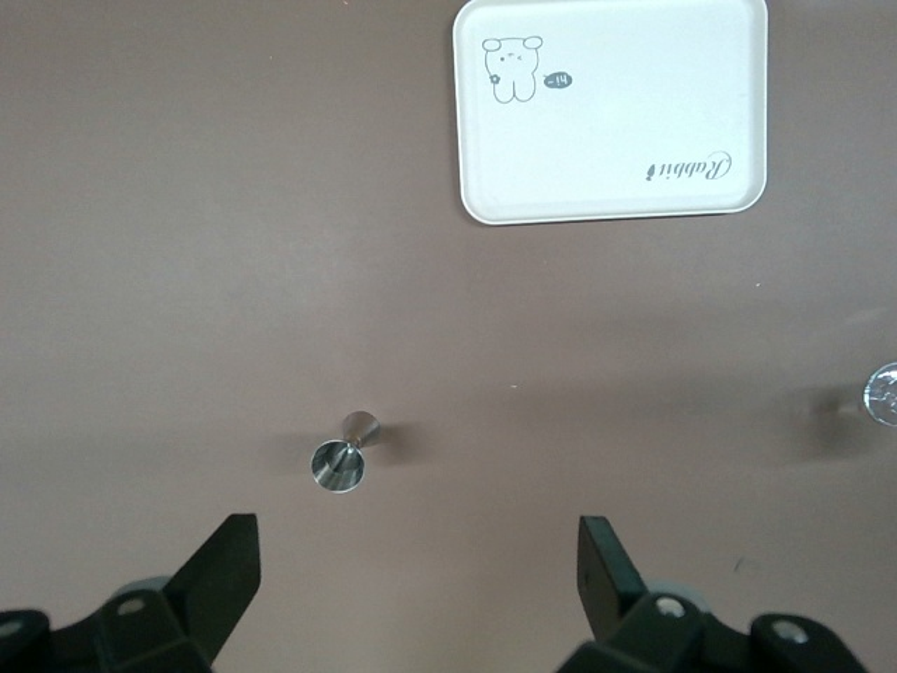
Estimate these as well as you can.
Question: What distance is the jigger located at (x=338, y=461) from the camera at?
1. 73.5 cm 2. 48.2 cm
Answer: 2. 48.2 cm

Question: Where is the jigger located at (x=338, y=461) left-right relative to the gripper fingers, and how far?
1. 9.2 cm left 2. 9.2 cm right
Answer: 1. 9.2 cm left

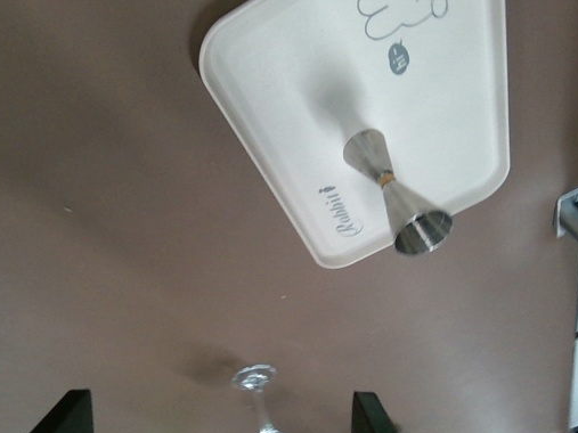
Question: What distance is the jigger located at (x=420, y=223) from the camera at?
1. 32.1 cm 2. 15.6 cm
Answer: 1. 32.1 cm

Question: Where is the jigger located at (x=420, y=223) left-right relative to the gripper fingers, and how far?
1. 13.4 cm right 2. 13.4 cm left
Answer: 1. 13.4 cm right

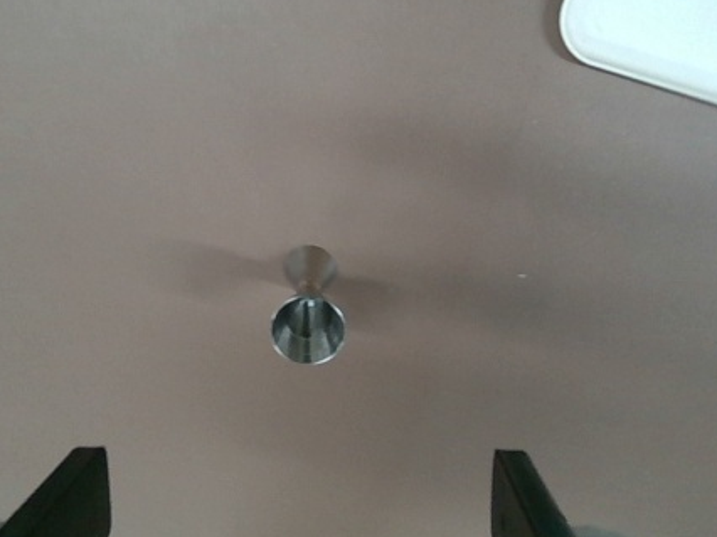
Question: What distance is the steel double-cone jigger located at (x=308, y=322) from the camera at?
1. 21.0 cm 2. 41.9 cm
Answer: 2. 41.9 cm

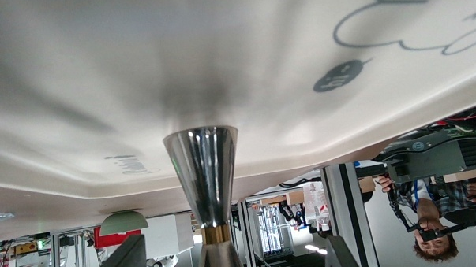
Question: What distance is the jigger located at (x=200, y=152) from the camera at?
1. 7.7 cm 2. 15.2 cm 3. 3.9 cm 4. 2.0 cm
Answer: 2. 15.2 cm

